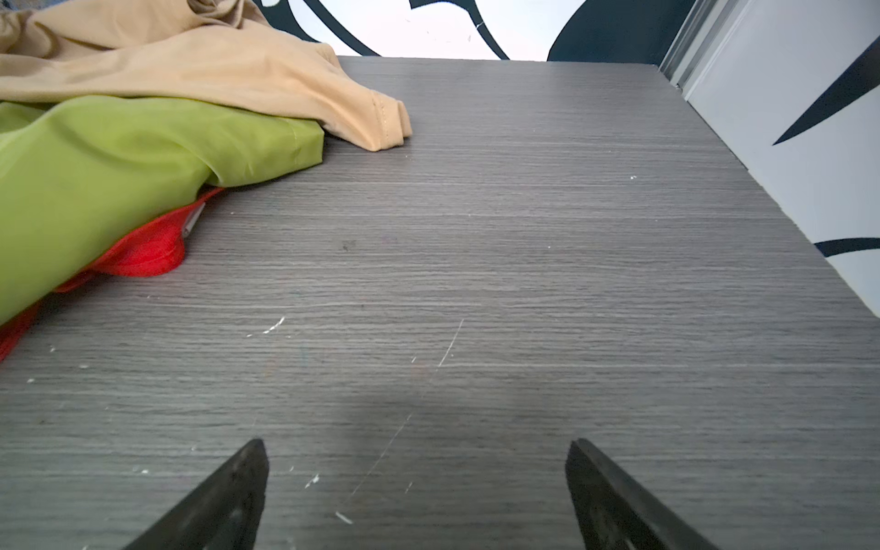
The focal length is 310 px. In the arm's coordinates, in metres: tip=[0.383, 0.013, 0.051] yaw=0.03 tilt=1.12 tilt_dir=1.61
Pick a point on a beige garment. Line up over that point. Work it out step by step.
Beige garment: pixel (206, 50)
Spot straight below the gripper: (418, 473)
Gap right in the image ≈ -0.149 m
Gap up in the image ≈ 0.236 m
Image right, in the arm's axes = (cos(yaw), sin(yaw)) = (cos(0.03), sin(0.03)) = (1.000, 0.030)
Image up, in the arm's axes = (-sin(yaw), cos(yaw)) = (-0.030, 1.000)
Move = gap right × image right + gap up × image up = -0.149 × (1.000, 0.030) + 0.236 × (-0.030, 1.000) = (-0.156, 0.232) m
Target = tip + move = (0.383, 0.013) + (-0.156, 0.232) = (0.227, 0.245) m
Length of the move = √((-0.156)² + 0.232²) = 0.280 m
Already lined up (within 0.02 m)? 0.280 ≥ 0.02, so no
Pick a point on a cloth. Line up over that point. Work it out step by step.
Cloth: pixel (105, 161)
Spot straight below the gripper: (418, 473)
Gap right in the image ≈ -0.163 m
Gap up in the image ≈ 0.126 m
Image right, in the arm's axes = (cos(yaw), sin(yaw)) = (cos(0.03), sin(0.03)) = (1.000, 0.030)
Image up, in the arm's axes = (-sin(yaw), cos(yaw)) = (-0.030, 1.000)
Move = gap right × image right + gap up × image up = -0.163 × (1.000, 0.030) + 0.126 × (-0.030, 1.000) = (-0.167, 0.121) m
Target = tip + move = (0.383, 0.013) + (-0.167, 0.121) = (0.216, 0.134) m
Length of the move = √((-0.167)² + 0.121²) = 0.206 m
Already lined up (within 0.02 m)? 0.206 ≥ 0.02, so no
